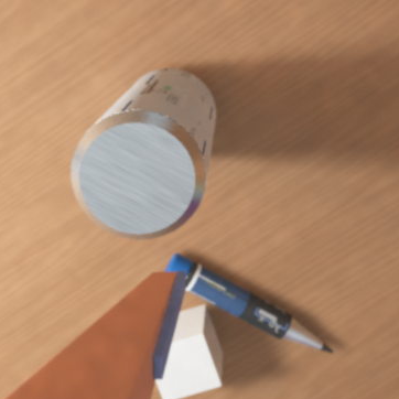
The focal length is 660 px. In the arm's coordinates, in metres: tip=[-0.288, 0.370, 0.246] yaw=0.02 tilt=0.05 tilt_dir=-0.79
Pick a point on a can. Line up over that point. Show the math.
Can: pixel (148, 156)
Spot straight below the gripper: (259, 96)
Gap right in the picture: about -0.047 m
Gap up in the picture: about 0.000 m
Picture right, in the arm's axes = (cos(yaw), sin(yaw)) = (cos(0.02), sin(0.02)) = (1.000, 0.020)
Picture up, in the arm's axes = (-sin(yaw), cos(yaw)) = (-0.020, 1.000)
Move = gap right * picture right + gap up * picture up = -0.047 * (1.000, 0.020) + 0.000 * (-0.020, 1.000) = (-0.047, -0.001) m
New position = tip + move = (-0.288, 0.370) + (-0.047, -0.001) = (-0.335, 0.369) m
Distance to move = sqrt((-0.047)^2 + (-0.001)^2) = 0.047 m
Lined up before the move (within 0.02 m)? 0.047 >= 0.02, so no
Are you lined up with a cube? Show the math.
Cube: pixel (192, 356)
Spot straight below the gripper: (259, 96)
Gap right in the picture: about -0.039 m
Gap up in the picture: about -0.146 m
Picture right, in the arm's axes = (cos(yaw), sin(yaw)) = (cos(0.02), sin(0.02)) = (1.000, 0.020)
Picture up, in the arm's axes = (-sin(yaw), cos(yaw)) = (-0.020, 1.000)
Move = gap right * picture right + gap up * picture up = -0.039 * (1.000, 0.020) + (-0.146) * (-0.020, 1.000) = (-0.036, -0.147) m
New position = tip + move = (-0.288, 0.370) + (-0.036, -0.147) = (-0.324, 0.223) m
Distance to move = sqrt((-0.036)^2 + (-0.147)^2) = 0.151 m
Lined up (within 0.02 m)? 0.151 >= 0.02, so no
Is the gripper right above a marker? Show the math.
Marker: pixel (242, 303)
Spot straight below the gripper: (259, 96)
Gap right in the picture: about -0.009 m
Gap up in the picture: about -0.123 m
Picture right, in the arm's axes = (cos(yaw), sin(yaw)) = (cos(0.02), sin(0.02)) = (1.000, 0.020)
Picture up, in the arm's axes = (-sin(yaw), cos(yaw)) = (-0.020, 1.000)
Move = gap right * picture right + gap up * picture up = -0.009 * (1.000, 0.020) + (-0.123) * (-0.020, 1.000) = (-0.007, -0.123) m
New position = tip + move = (-0.288, 0.370) + (-0.007, -0.123) = (-0.295, 0.247) m
Distance to move = sqrt((-0.007)^2 + (-0.123)^2) = 0.123 m
Lined up (within 0.02 m)? 0.123 >= 0.02, so no
